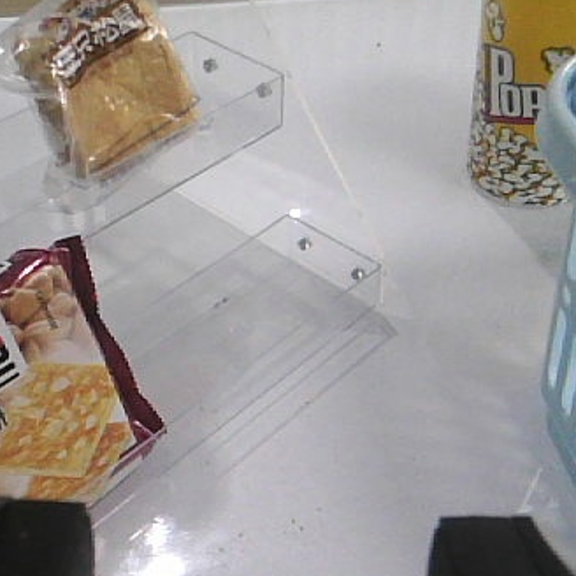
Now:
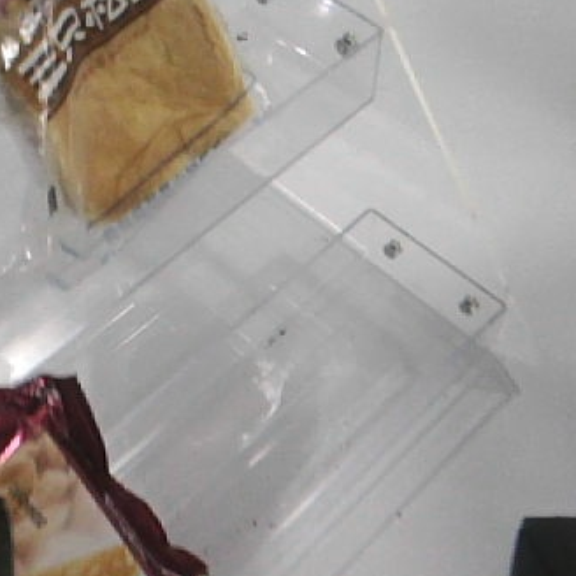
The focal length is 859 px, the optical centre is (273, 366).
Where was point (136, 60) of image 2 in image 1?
[122, 75]
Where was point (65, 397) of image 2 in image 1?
[72, 252]
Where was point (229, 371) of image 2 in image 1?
[187, 324]
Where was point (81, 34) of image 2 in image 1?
[90, 47]
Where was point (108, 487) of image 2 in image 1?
[97, 321]
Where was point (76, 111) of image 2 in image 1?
[84, 102]
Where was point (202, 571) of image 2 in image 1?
[163, 428]
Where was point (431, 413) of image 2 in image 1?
[332, 346]
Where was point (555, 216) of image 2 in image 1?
[427, 232]
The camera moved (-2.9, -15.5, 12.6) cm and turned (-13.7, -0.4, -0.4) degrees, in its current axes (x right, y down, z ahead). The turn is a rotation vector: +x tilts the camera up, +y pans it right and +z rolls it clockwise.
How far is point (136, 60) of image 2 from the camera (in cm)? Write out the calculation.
Match in image 1: (122, 75)
Lens distortion: small
With the camera's turn undone = (122, 75) rotated by (13.7, 0.4, 0.4) degrees = (113, -180)
Disparity in y = -180 - 60 = -240 px
Pixels from centre = -180 - 366 = -546 px
Depth = (focal length × move down - pixels from centre × move ahead) / disparity = (859 × (-15.5) - (-546) × 12.6) / (-240) = (-13314.5 - (-6879.6)) / (-240) = -6434.9 / (-240) = 26.8 cm
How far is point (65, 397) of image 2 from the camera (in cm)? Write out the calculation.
Match in image 1: (72, 252)
Lens distortion: small
With the camera's turn undone = (72, 252) rotated by (13.7, 0.4, 0.4) degrees = (67, 31)
Disparity in y = 31 - 397 = -366 px
Pixels from centre = 31 - 366 = -335 px
Depth = (focal length × move down - pixels from centre × move ahead) / disparity = (859 × (-15.5) - (-335) × 12.6) / (-366) = (-13314.5 - (-4221)) / (-366) = -9093.5 / (-366) = 24.8 cm
